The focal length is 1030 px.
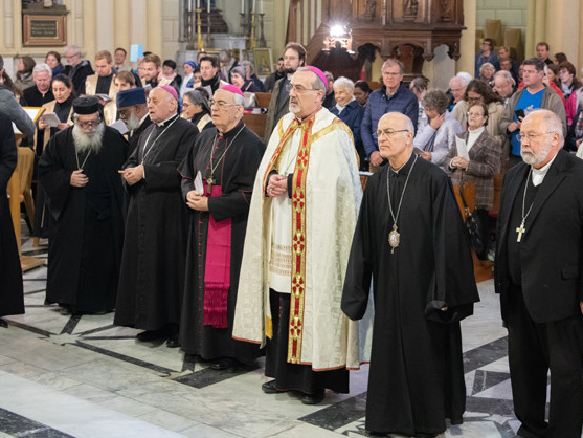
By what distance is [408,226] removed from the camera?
5.15 meters

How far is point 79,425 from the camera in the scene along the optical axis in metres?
4.46

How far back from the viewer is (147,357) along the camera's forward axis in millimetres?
6755

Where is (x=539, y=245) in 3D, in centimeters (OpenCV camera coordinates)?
(118, 13, 492)

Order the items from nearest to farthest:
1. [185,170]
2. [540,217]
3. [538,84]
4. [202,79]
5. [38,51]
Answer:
[540,217]
[185,170]
[538,84]
[202,79]
[38,51]

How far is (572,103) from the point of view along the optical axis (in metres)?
12.2

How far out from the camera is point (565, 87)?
525 inches

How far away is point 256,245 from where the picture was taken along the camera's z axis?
5981mm

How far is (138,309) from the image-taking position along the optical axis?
7090 millimetres

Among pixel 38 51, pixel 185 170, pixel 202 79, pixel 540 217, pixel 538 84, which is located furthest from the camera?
pixel 38 51

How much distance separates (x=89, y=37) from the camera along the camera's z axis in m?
16.9

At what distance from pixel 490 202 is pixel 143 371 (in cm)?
344

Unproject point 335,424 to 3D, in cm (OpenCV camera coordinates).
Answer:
(23, 108, 541)

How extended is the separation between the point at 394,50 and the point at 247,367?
6.50 m

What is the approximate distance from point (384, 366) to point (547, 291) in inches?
35.0

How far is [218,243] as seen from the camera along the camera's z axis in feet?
21.1

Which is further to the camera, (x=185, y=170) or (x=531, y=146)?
(x=185, y=170)

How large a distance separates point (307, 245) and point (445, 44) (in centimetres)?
700

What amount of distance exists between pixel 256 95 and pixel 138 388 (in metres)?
6.80

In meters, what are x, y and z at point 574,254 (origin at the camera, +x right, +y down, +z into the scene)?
(1.33, 0.17, 4.89)

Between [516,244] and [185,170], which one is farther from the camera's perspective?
[185,170]

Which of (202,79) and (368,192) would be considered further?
(202,79)

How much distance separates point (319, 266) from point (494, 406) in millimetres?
1241
